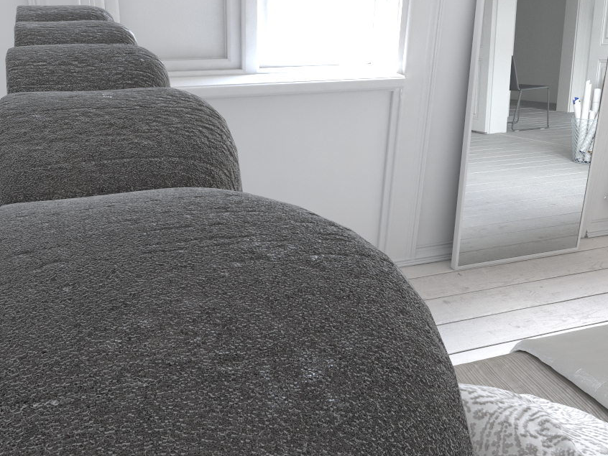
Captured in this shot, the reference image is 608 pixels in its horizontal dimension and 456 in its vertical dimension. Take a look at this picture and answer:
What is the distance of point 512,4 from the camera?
7.97ft

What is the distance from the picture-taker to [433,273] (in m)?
2.70

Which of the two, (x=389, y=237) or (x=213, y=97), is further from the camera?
(x=389, y=237)

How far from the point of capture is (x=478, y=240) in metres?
2.74

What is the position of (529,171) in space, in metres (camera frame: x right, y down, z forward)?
(0.95, -0.24, 2.72)

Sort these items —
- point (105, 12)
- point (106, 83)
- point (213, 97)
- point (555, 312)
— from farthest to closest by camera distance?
point (555, 312) > point (213, 97) > point (105, 12) > point (106, 83)

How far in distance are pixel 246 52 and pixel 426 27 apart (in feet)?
2.22

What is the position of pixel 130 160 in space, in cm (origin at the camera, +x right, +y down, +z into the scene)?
(-7, -3, 24)

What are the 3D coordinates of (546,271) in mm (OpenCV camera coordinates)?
(1038, 188, 2754)

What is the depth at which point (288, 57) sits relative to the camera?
2344 millimetres

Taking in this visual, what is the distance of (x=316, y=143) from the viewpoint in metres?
2.41

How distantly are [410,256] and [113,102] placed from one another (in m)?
2.54

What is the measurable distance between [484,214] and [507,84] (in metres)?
0.54

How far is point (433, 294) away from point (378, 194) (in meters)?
0.46

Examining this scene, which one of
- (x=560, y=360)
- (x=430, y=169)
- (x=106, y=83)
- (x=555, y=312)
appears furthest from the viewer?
(x=430, y=169)

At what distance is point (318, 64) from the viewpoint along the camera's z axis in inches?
94.2

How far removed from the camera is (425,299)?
2.50 metres

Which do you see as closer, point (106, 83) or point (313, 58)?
point (106, 83)

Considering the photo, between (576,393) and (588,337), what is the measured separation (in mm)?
193

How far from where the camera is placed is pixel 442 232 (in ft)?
9.20

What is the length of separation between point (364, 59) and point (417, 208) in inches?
25.7

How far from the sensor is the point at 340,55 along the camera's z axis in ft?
7.93

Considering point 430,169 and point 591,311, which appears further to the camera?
point 430,169
